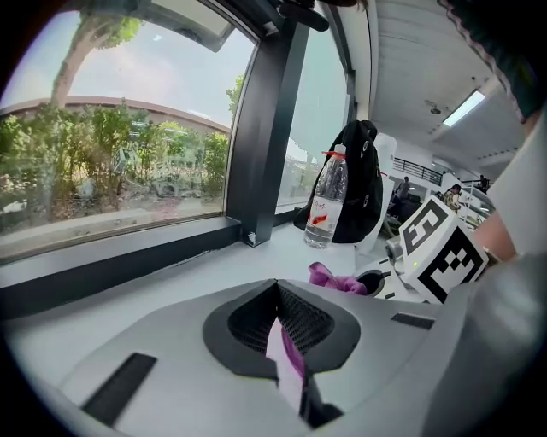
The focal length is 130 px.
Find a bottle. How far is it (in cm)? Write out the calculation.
Position in the image: (326, 205)
Endpoints: (313, 191), (343, 199)
Span in the image = sqrt((343 - 313)**2 + (199 - 191)**2) = 31 px
Real span ~ 8.8 cm
Depth = focal length * real span / span in the image = 130 * 8.8 / 31 = 36.9 cm
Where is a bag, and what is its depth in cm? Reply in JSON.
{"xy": [367, 176], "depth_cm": 36.0}
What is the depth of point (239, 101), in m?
0.27
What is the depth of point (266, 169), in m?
0.27
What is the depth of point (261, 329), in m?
0.08
